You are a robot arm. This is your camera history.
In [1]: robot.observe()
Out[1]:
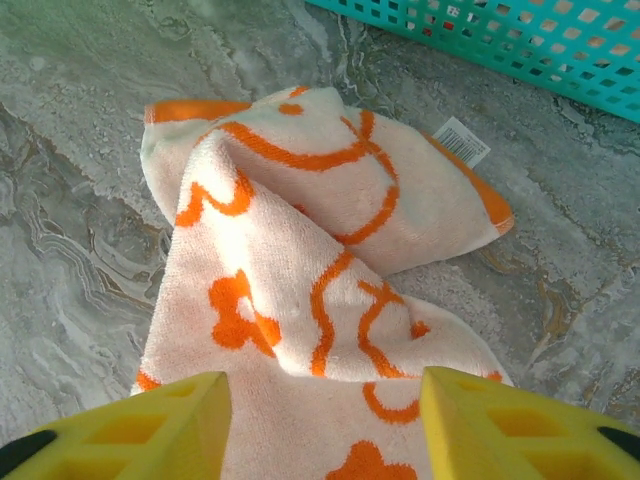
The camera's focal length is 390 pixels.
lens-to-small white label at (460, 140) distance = 22.9 cm
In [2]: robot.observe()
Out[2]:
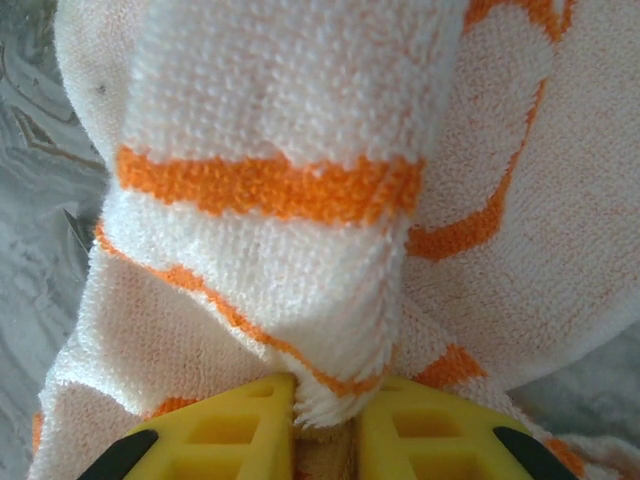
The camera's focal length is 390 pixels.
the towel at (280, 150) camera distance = 6.5 cm
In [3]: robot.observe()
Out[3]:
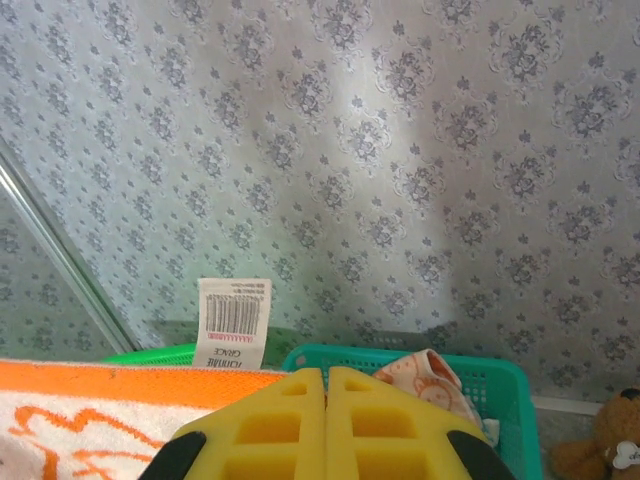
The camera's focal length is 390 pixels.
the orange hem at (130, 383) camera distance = 11.7 cm
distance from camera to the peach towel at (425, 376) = 54.0 cm
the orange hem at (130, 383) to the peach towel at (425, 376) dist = 49.1 cm
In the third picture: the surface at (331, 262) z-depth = 59.6 cm
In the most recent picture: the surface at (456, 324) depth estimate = 58.3 cm
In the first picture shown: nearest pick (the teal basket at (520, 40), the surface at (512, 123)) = the teal basket at (520, 40)
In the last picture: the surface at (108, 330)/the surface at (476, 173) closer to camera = the surface at (476, 173)
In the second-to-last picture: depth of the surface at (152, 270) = 8.1 cm
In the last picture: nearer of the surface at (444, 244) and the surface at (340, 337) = the surface at (444, 244)
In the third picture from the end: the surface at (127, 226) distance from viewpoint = 23.1 cm
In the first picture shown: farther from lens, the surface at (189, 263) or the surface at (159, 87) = the surface at (159, 87)
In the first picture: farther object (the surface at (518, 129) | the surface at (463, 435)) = the surface at (518, 129)
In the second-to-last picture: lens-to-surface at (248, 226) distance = 6.8 cm
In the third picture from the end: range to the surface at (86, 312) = 22.2 cm
